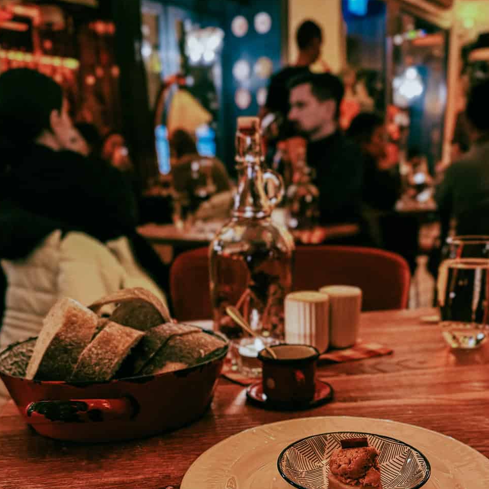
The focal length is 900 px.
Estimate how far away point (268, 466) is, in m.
0.733
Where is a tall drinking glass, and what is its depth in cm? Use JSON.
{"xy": [469, 289], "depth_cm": 104.0}
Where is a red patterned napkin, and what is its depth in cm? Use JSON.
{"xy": [324, 360], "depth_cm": 103.7}
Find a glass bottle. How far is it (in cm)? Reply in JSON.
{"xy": [250, 254], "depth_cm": 105.3}
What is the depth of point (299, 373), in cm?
87.0
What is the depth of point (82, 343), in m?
0.799
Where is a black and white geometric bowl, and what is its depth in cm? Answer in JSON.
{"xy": [316, 473], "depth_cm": 69.5}
